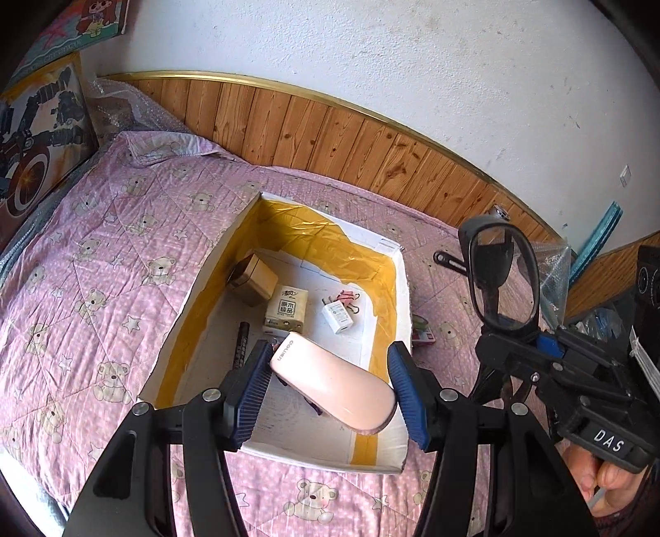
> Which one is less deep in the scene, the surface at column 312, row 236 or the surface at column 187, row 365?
the surface at column 187, row 365
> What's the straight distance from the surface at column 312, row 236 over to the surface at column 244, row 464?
about 32.8 centimetres
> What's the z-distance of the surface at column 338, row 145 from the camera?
about 57.6 centimetres
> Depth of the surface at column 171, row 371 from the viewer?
about 19.9 centimetres
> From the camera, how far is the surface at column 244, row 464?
about 22.0 centimetres
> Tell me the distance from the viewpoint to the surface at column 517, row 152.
about 52.0 centimetres
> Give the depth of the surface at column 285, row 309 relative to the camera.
about 34.4 centimetres
